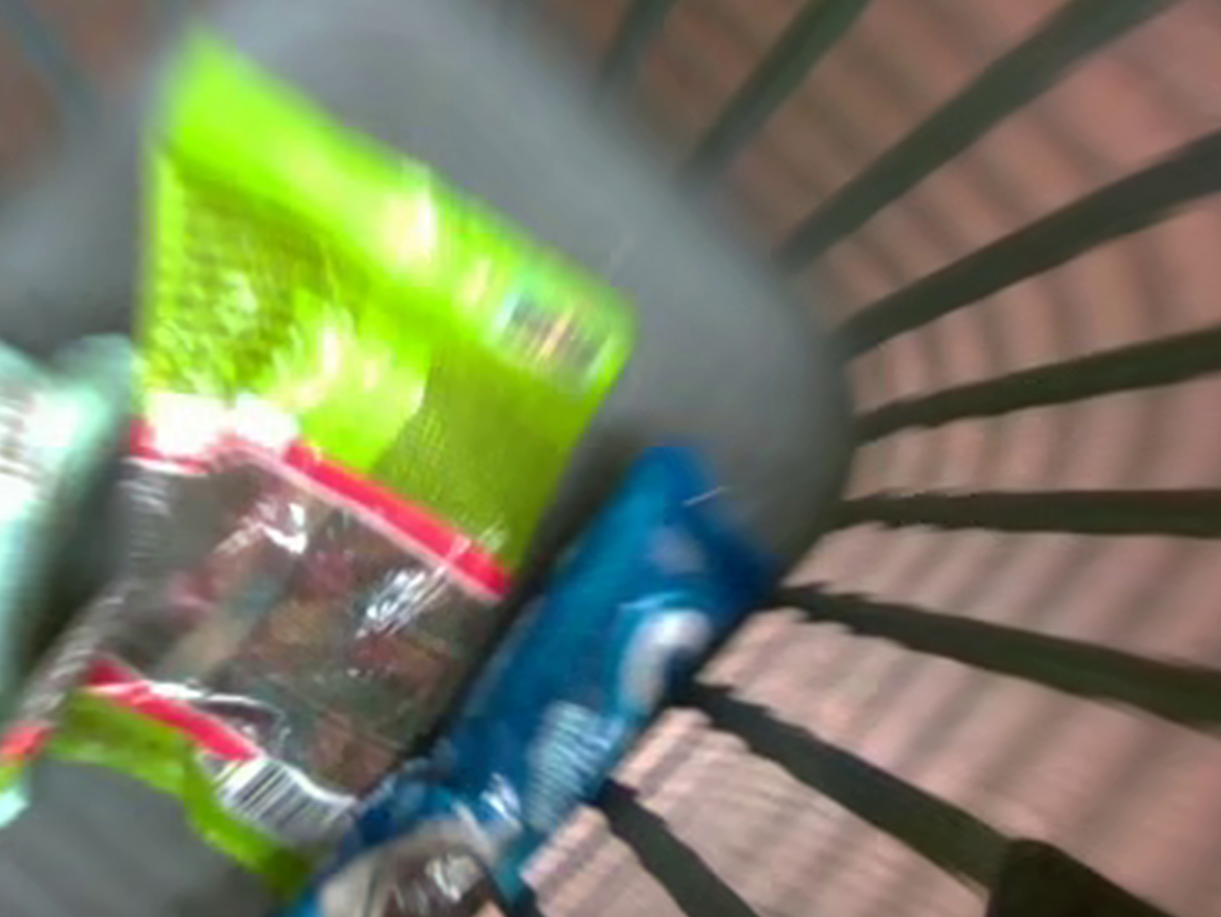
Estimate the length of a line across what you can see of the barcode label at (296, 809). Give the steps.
Physical size ≈ 3.4 cm
Endpoints: (224, 771), (339, 832)
Apparent size = √((339 − 224)² + (832 − 771)²) = 130 px
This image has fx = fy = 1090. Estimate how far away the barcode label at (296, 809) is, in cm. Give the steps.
Depth = focal length × physical size ÷ apparent size = 1090 × 3.4 ÷ 130 = 28.5 cm
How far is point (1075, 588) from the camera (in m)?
0.191
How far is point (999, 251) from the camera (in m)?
0.227
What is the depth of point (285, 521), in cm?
27.1
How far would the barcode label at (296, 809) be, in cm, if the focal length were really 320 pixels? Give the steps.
Depth = focal length × physical size ÷ apparent size = 320 × 3.4 ÷ 130 = 8.4 cm
